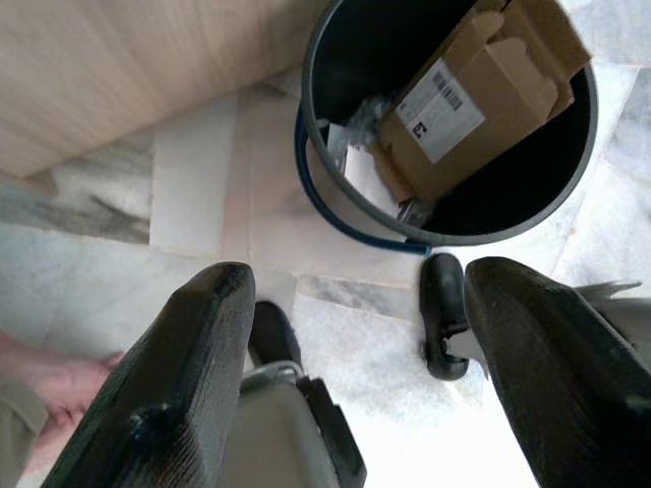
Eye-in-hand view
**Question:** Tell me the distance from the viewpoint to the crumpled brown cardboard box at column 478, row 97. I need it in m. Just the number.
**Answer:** 0.451

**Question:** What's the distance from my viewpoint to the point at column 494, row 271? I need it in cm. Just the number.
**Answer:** 9.1

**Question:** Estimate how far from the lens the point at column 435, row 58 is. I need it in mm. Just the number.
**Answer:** 479

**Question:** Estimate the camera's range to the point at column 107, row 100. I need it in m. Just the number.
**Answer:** 0.440

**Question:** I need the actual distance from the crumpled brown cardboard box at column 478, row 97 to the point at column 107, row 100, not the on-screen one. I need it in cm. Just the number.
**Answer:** 39.9

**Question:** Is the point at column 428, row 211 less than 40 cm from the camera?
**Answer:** No.

